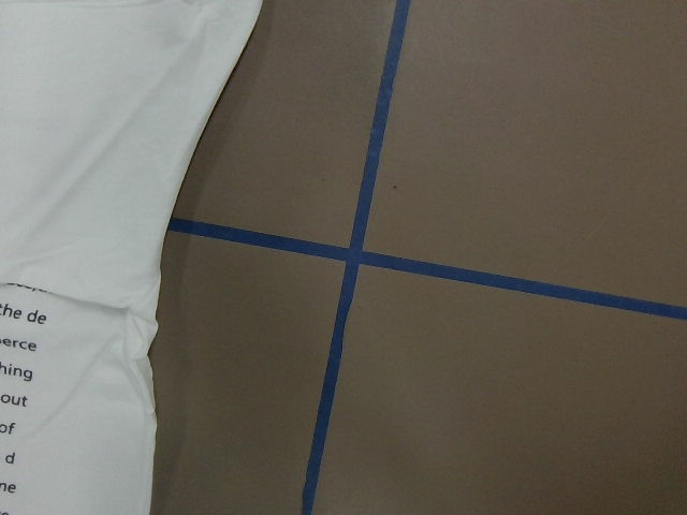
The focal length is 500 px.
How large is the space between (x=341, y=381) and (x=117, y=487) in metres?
0.19

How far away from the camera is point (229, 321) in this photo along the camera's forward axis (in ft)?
1.22

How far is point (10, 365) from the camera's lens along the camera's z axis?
35.8 cm

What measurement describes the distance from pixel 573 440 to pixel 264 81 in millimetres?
369

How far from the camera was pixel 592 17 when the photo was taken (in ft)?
1.23

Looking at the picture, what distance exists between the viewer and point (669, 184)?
38.8 centimetres

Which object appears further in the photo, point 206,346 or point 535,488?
point 535,488

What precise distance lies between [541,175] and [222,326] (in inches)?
10.54

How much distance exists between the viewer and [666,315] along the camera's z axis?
0.40m

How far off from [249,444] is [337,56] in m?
0.30

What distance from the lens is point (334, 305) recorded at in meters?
0.38

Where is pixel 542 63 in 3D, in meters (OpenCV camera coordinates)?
(0.149, -0.145, 0.373)

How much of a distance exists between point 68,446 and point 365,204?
0.28m

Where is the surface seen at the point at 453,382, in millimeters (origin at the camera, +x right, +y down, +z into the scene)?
(85, 99, 388)

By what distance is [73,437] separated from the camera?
366 mm

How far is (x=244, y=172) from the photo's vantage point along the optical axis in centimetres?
36.4

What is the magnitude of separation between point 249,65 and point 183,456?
295 mm

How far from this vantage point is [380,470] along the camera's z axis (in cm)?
38.9

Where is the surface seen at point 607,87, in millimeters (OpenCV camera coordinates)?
(200, -129, 378)

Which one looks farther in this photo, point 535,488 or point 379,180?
point 535,488
